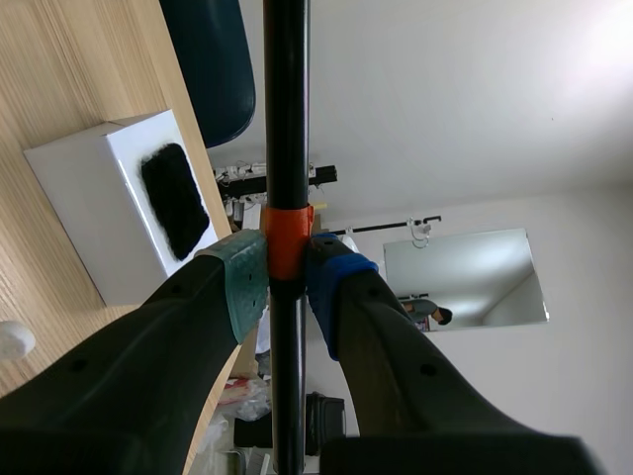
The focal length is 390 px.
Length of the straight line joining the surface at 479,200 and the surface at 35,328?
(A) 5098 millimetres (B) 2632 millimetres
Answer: B
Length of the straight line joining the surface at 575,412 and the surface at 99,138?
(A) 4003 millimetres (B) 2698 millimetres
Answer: B
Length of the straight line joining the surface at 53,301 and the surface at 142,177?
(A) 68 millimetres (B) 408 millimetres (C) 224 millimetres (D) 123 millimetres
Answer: D
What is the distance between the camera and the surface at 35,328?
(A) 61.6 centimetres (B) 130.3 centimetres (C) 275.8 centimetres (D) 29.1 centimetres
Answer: D
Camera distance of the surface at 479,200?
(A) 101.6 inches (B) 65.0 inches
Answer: A
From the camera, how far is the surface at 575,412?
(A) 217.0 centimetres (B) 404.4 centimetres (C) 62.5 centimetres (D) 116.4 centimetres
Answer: A
